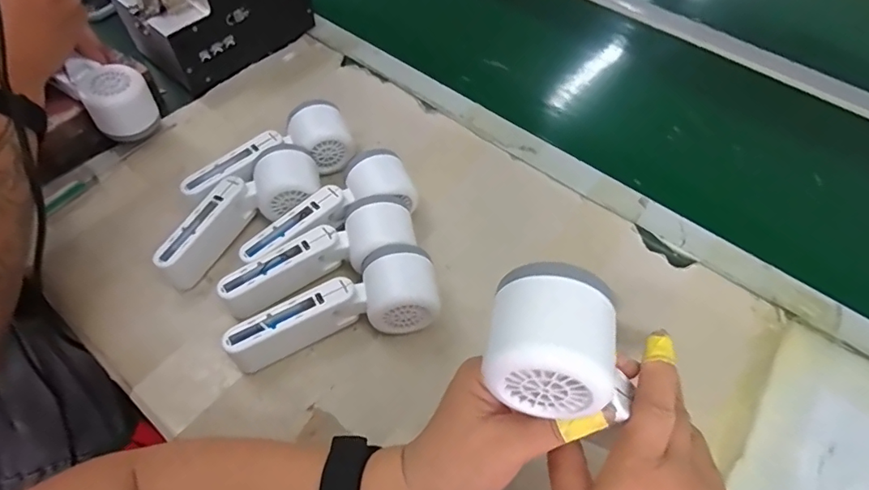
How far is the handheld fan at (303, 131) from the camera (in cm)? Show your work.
Opposite edges: (191, 197), (335, 105)
Real size parallel to the image plane ~ 16.6 cm
Size in pixels = sqrt((335 - 191)**2 + (197 - 105)**2) = 171 px
Focal length ~ 500 px
Depth = focal length * real size / size in pixels = 500 * 16.6 / 171 = 48.5 cm
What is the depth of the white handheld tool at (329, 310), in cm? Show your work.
Opposite edges: (221, 340), (437, 285)
Real size parallel to the image plane ~ 17.7 cm
Size in pixels = sqrt((437 - 221)**2 + (340 - 285)**2) = 223 px
Depth = focal length * real size / size in pixels = 500 * 17.7 / 223 = 39.7 cm
